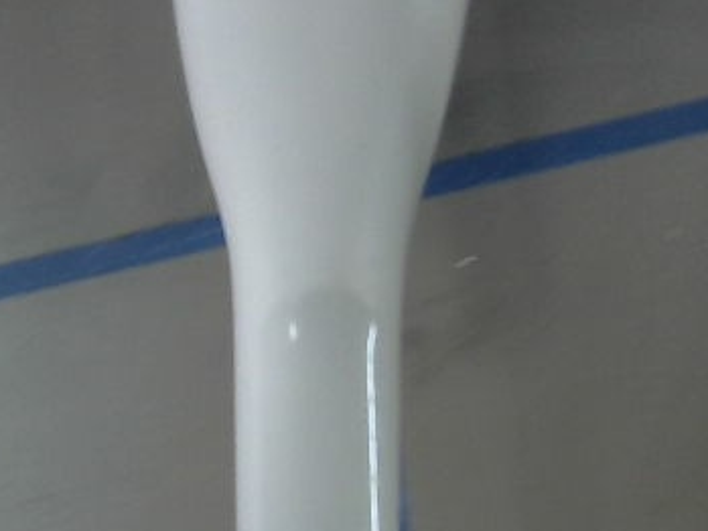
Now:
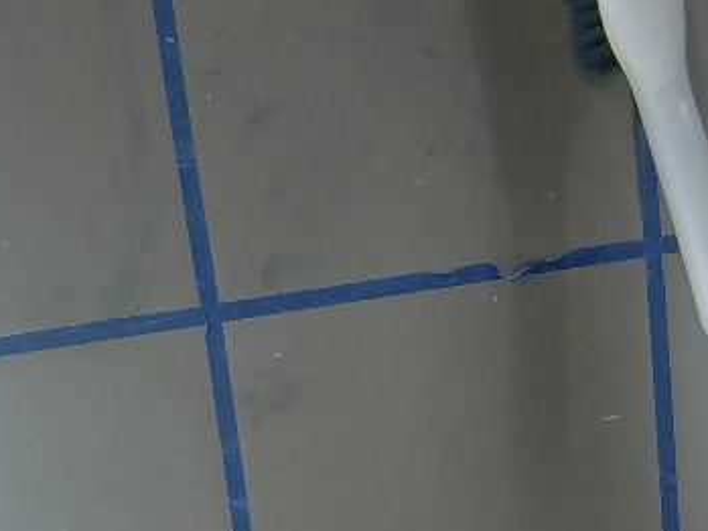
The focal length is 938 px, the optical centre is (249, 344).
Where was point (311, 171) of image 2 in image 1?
out of view
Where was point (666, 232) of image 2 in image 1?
out of view
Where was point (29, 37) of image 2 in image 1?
out of view
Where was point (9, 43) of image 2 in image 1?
out of view
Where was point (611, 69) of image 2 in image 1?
out of view
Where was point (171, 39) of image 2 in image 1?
out of view
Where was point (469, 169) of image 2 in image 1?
out of view
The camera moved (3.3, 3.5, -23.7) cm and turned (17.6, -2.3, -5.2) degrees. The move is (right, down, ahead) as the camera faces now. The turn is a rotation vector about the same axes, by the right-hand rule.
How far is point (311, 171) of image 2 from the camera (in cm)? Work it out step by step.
Same point in image 1: out of view, so can't triangulate
Estimated depth ≈ 49.3 cm
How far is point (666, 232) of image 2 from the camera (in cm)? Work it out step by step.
Same point in image 1: out of view, so can't triangulate
Estimated depth ≈ 50.3 cm
